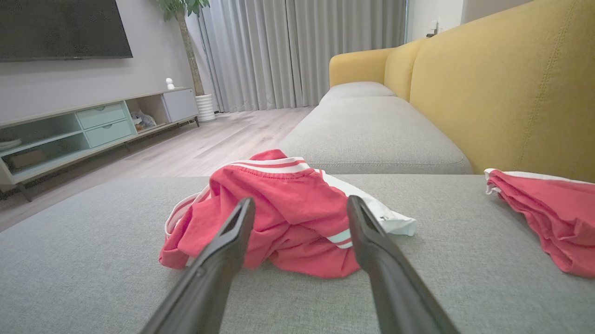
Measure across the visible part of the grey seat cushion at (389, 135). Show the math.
True size ~ 49.1 cm
Edges: (287, 135), (445, 135)
Size in the image = 445 - 287 = 158 px
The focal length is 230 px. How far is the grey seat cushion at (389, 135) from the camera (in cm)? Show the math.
Distance from the camera = focal length * true size / size in the image = 230 * 49.1 / 158 = 71.5 cm
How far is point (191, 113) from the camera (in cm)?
285.2
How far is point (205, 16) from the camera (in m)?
3.394
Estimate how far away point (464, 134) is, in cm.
66.7
